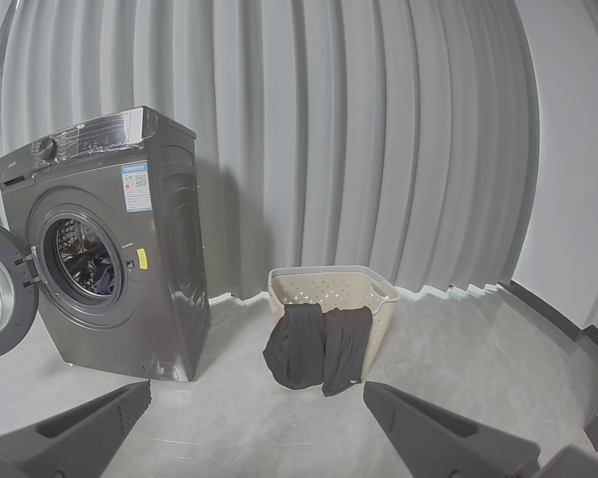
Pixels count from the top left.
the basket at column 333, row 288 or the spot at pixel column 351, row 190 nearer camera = the basket at column 333, row 288
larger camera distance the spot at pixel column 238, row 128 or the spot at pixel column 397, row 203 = the spot at pixel column 397, row 203
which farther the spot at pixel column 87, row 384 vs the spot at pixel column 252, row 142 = the spot at pixel column 252, row 142
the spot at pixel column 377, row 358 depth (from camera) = 85 cm
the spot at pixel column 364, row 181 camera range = 111 cm
